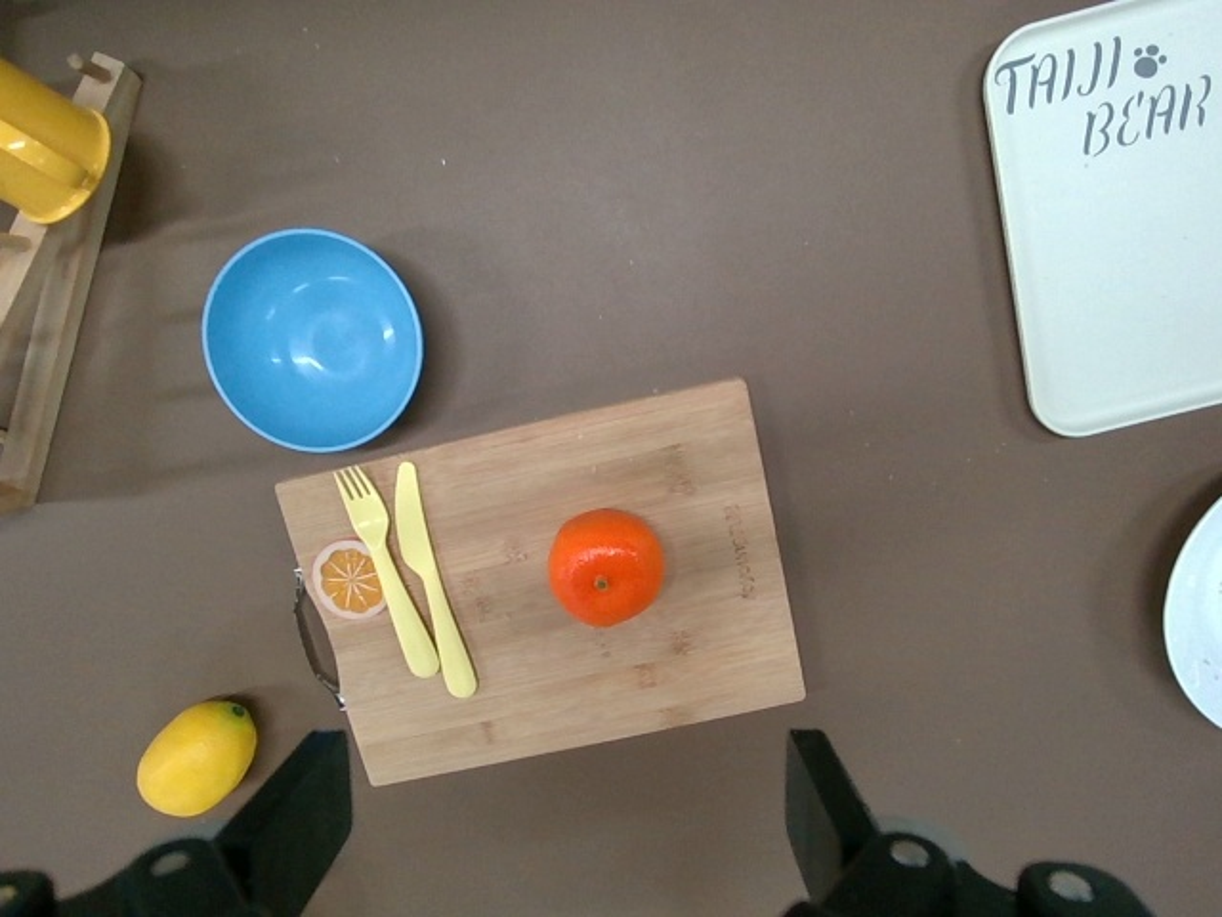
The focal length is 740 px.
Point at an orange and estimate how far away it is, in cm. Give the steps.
Pixel: (604, 562)
Edges: (554, 592), (658, 539)
Apparent size = √((658 - 554)² + (592 - 539)²) = 117 px
Real size ≈ 7.4 cm
Depth = focal length × real size / apparent size = 740 × 7.4 / 117 = 46.8 cm
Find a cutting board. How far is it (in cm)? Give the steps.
Pixel: (711, 654)
Edges: (327, 632), (774, 538)
Apparent size = √((774 - 327)² + (632 - 538)²) = 457 px
Real size ≈ 32.2 cm
Depth = focal length × real size / apparent size = 740 × 32.2 / 457 = 52.1 cm
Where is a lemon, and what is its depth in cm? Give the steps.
Pixel: (197, 759)
Edges: (166, 725), (230, 790)
Apparent size = √((230 - 166)² + (790 - 725)²) = 91 px
Real size ≈ 6.4 cm
Depth = focal length × real size / apparent size = 740 × 6.4 / 91 = 52.0 cm
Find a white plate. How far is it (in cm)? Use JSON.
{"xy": [1194, 593], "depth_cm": 51.1}
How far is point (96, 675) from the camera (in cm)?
54.6
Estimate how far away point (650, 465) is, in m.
0.502
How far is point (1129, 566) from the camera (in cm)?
52.6
